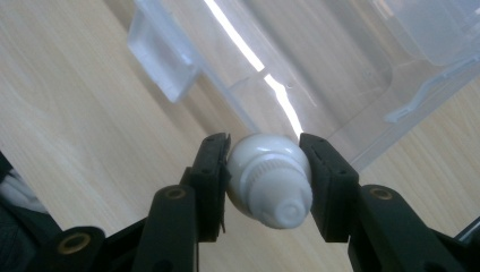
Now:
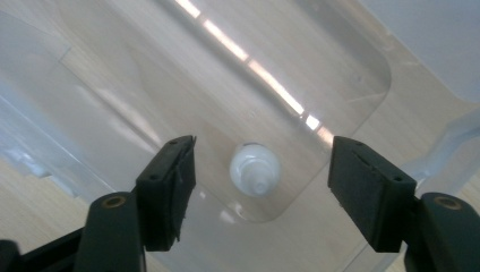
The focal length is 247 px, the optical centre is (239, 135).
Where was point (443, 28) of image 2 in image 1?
[430, 52]
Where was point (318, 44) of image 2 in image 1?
[345, 46]
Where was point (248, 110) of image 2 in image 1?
[290, 81]
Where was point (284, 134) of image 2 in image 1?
[312, 103]
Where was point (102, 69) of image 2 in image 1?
[193, 33]
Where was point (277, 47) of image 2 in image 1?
[317, 42]
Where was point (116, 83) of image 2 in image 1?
[200, 45]
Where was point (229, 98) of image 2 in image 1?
[278, 70]
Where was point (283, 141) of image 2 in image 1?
[311, 108]
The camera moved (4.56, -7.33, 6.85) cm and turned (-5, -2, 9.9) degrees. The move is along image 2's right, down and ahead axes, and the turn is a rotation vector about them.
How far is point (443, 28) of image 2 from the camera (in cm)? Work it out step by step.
Same point in image 1: (430, 52)
Lens distortion: small
Corrected for the turn = (430, 52) rotated by (5, 2, -9.9) degrees = (432, -11)
Parallax in y = -11 - 28 = -39 px
Pixels from centre = -11 - 135 = -146 px
Depth = (focal length · move down - pixels from centre · move ahead) / parallax = (247 · (-7.33) - (-146) · 6.85) / (-39) = (-1810.51 - (-1000.1)) / (-39) = -810.41 / (-39) = 20.8 cm
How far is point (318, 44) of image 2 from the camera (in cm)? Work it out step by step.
Same point in image 1: (345, 46)
Lens distortion: small
Corrected for the turn = (345, 46) rotated by (5, 2, -9.9) degrees = (340, 0)
Parallax in y = 0 - 44 = -44 px
Pixels from centre = 0 - 135 = -135 px
Depth = (focal length · move down - pixels from centre · move ahead) / parallax = (247 · (-7.33) - (-135) · 6.85) / (-44) = (-1810.51 - (-924.75)) / (-44) = -885.76 / (-44) = 20.1 cm
